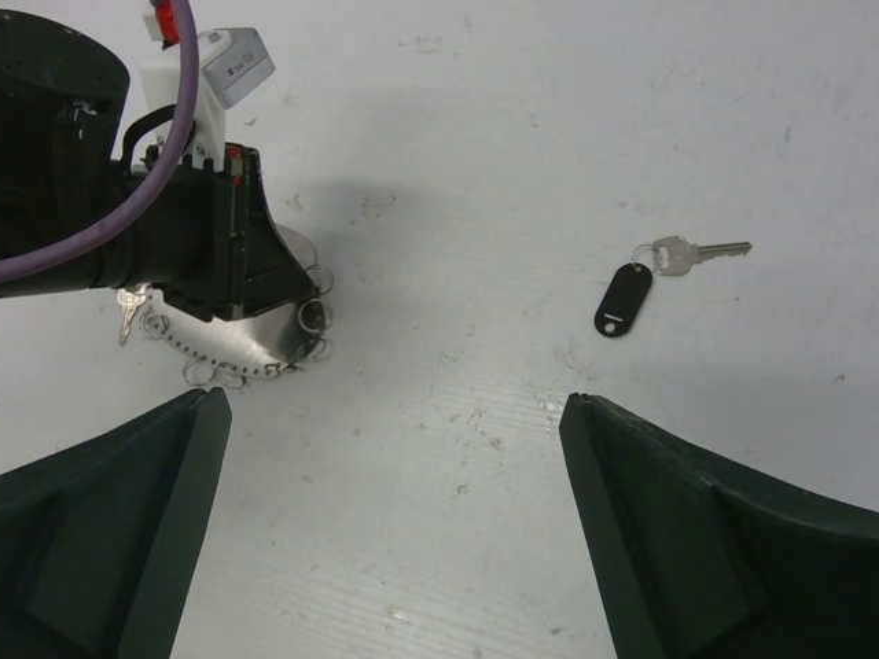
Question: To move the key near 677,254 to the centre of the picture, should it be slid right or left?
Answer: left

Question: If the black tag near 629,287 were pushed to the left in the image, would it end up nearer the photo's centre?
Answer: yes

